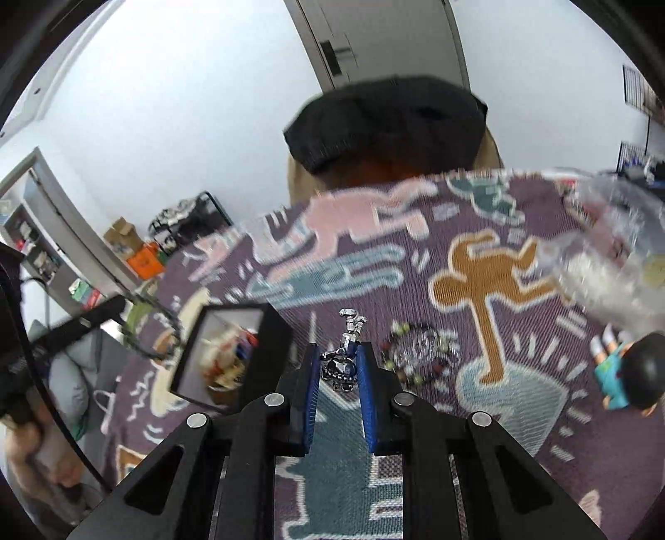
> how far past the silver charm near (342, 366) is the blanket near (521, 408), depth-wise
1.5 inches.
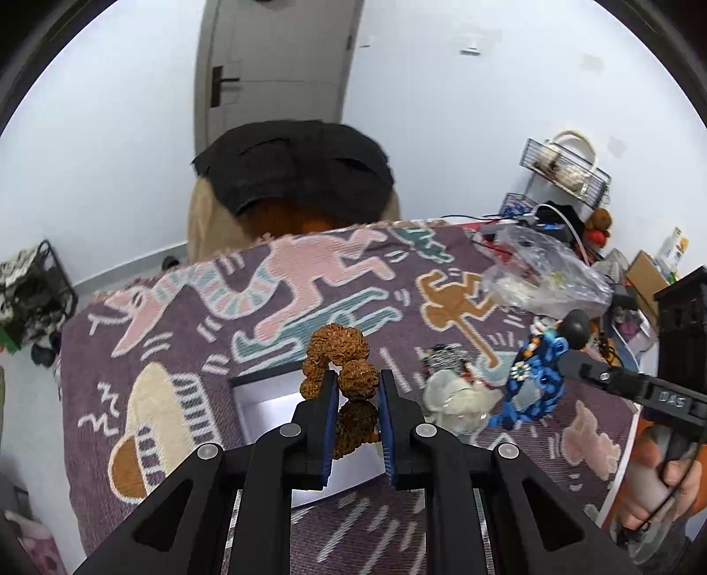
> how far past the purple patterned cloth near (176, 318) is the crumpled plastic bag near (543, 274), depth-wise
4.4 inches.
